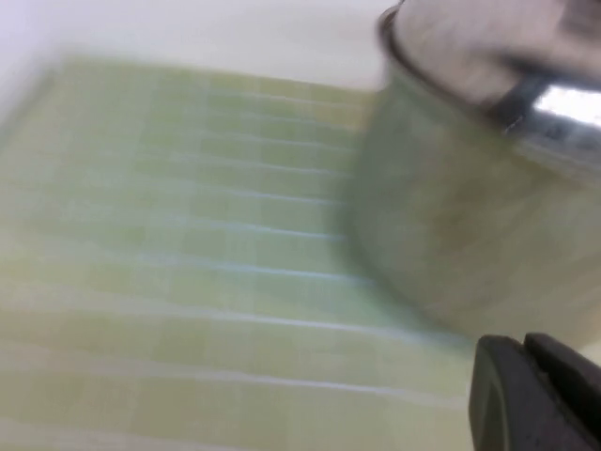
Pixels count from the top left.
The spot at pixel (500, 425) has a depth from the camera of 9.3 centimeters.
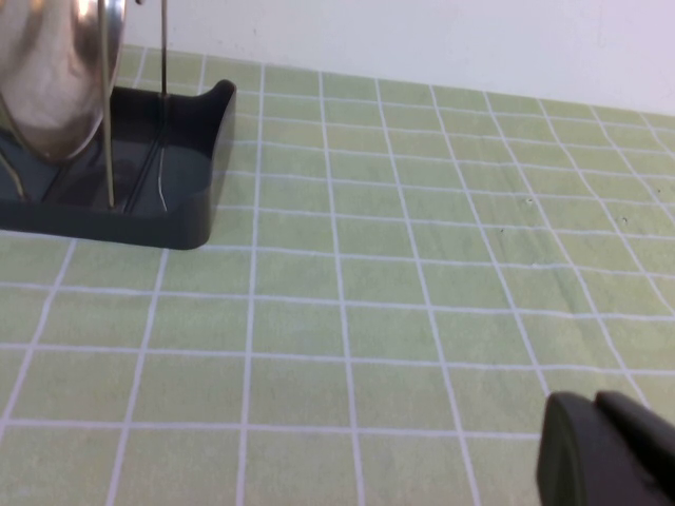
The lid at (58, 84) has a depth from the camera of 35.5 centimeters.
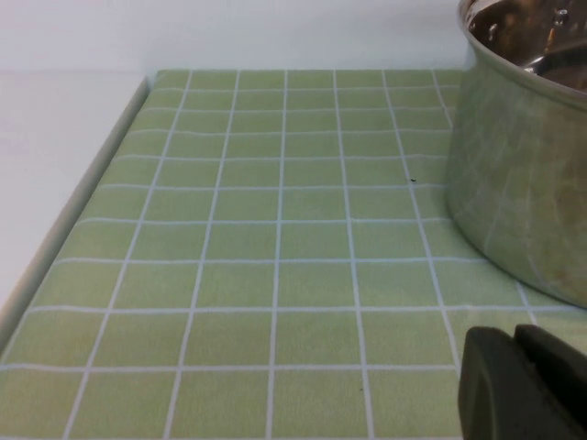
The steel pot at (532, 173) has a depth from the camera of 30.6 centimeters.
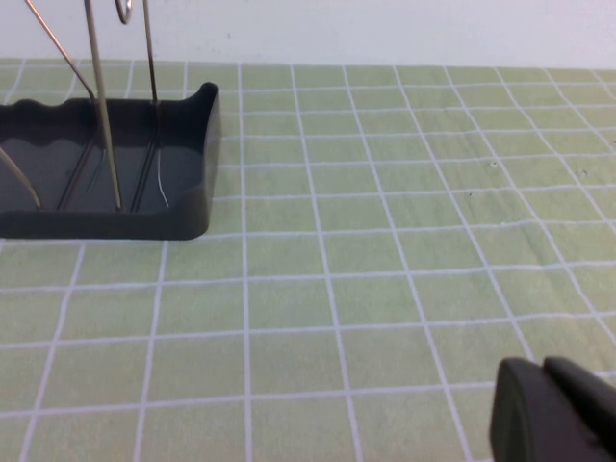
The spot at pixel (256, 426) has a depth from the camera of 28.2 centimeters.
